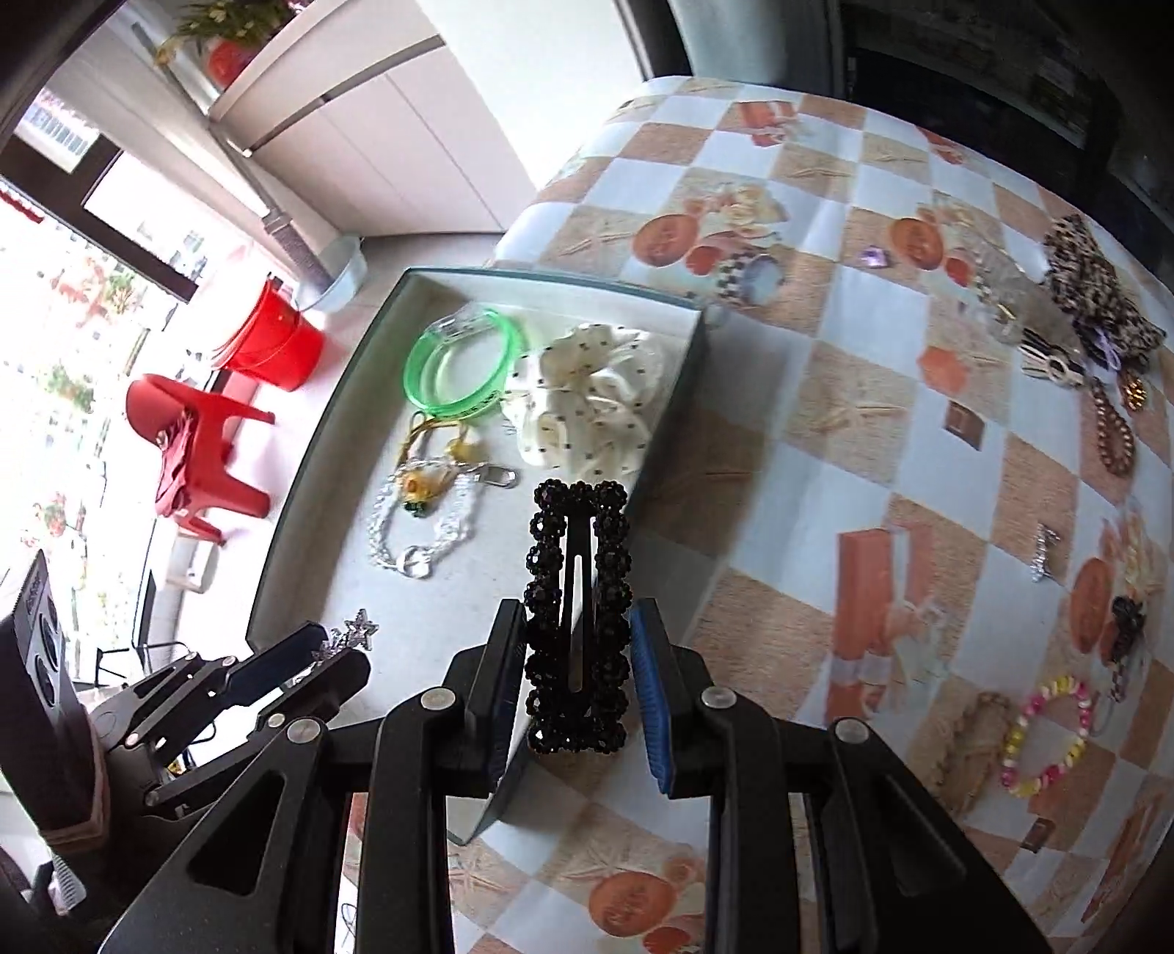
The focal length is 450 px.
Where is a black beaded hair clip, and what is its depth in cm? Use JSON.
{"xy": [577, 704], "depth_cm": 11.4}
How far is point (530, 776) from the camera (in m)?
0.20
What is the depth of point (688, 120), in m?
0.28
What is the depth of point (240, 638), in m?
1.11
